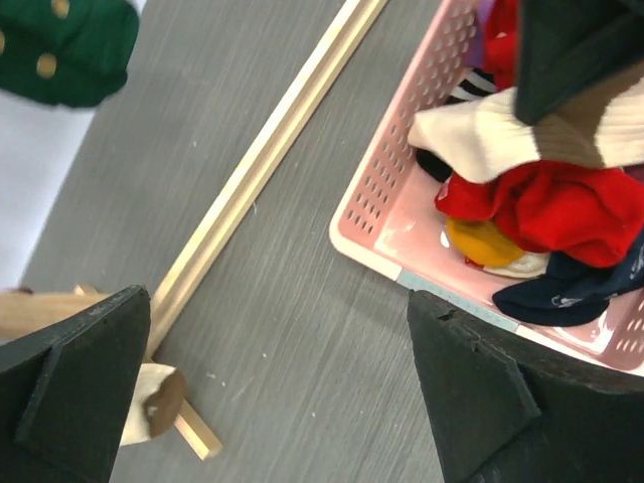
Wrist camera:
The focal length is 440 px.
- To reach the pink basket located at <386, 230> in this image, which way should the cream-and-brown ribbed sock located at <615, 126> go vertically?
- Down.
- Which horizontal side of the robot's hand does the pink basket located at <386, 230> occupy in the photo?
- Right.
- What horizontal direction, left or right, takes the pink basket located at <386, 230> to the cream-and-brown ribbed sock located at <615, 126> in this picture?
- Right.
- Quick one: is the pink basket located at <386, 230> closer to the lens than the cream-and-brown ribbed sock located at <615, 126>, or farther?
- Farther.
